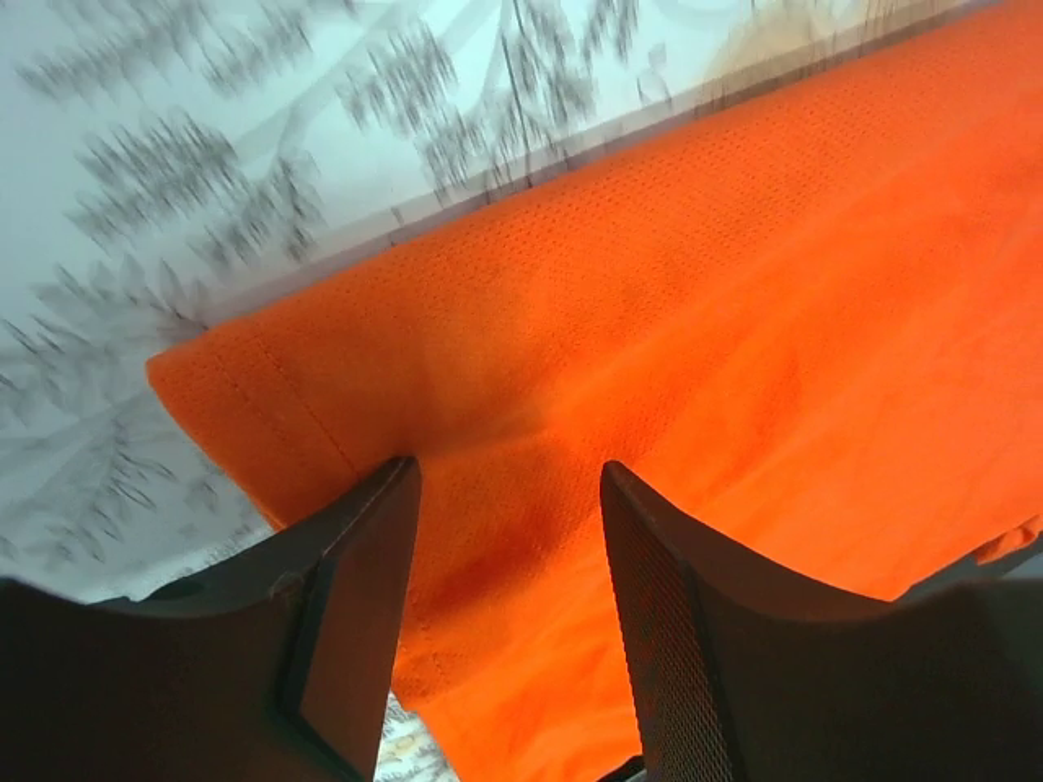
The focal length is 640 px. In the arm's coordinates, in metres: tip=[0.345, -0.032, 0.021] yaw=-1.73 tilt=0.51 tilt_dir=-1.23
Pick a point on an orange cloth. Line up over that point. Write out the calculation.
Orange cloth: at (773, 308)
Spot straight below the gripper: (495, 463)
Offset right in the picture ~ 0.082 m
Offset up in the picture ~ 0.022 m
Picture right, in the arm's axes = (cos(yaw), sin(yaw)) = (cos(-1.73), sin(-1.73)) = (-0.159, -0.987)
Picture up, in the arm's axes = (-sin(yaw), cos(yaw)) = (0.987, -0.159)
Move = offset right * picture right + offset up * picture up = 0.082 * (-0.159, -0.987) + 0.022 * (0.987, -0.159) = (0.009, -0.084) m
Target = tip + move = (0.345, -0.032) + (0.009, -0.084) = (0.354, -0.116) m
Distance to move = sqrt(0.009**2 + (-0.084)**2) = 0.084 m
Lined up before moving (within 0.02 m)? 0.084 >= 0.02, so no
